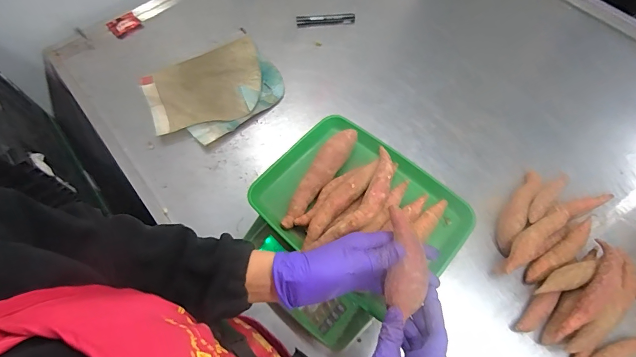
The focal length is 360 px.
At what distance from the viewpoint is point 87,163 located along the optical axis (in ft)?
3.748

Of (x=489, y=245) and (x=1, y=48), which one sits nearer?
(x=489, y=245)

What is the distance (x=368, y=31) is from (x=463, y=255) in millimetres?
566

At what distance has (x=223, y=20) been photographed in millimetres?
880

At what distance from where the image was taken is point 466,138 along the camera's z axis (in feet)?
2.386

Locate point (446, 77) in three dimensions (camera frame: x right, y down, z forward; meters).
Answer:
(0.286, -0.225, 0.810)

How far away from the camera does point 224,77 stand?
2.489 ft

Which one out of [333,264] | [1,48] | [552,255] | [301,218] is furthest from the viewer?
[1,48]

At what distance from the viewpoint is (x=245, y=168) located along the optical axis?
2.324 feet

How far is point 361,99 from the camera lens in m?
0.777

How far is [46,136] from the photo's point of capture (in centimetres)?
83.0

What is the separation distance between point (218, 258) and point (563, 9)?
1051 mm

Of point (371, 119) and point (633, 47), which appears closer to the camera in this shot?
point (371, 119)

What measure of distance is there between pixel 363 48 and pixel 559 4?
540 mm

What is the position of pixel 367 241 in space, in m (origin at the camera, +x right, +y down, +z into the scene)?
(0.057, 0.072, 0.414)

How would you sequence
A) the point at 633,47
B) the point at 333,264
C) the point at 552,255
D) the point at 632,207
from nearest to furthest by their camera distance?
the point at 333,264 → the point at 552,255 → the point at 632,207 → the point at 633,47

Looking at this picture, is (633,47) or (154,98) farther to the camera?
(633,47)

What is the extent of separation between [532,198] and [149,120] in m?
0.742

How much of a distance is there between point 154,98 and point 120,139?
10.6cm

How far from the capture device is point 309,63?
0.843 metres

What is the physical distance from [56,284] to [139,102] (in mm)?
630

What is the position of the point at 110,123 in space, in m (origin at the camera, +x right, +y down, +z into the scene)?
(-0.419, -0.111, 0.735)

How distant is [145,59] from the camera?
867 millimetres
